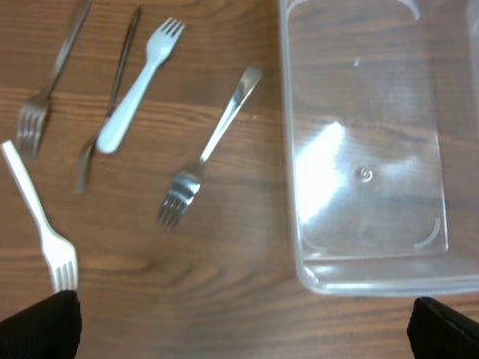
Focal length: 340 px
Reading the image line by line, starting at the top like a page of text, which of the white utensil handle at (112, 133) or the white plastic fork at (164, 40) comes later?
the white utensil handle
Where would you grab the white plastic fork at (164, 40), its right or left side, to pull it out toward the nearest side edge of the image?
left
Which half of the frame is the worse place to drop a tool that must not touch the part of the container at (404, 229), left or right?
right
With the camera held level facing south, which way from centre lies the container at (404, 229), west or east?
west
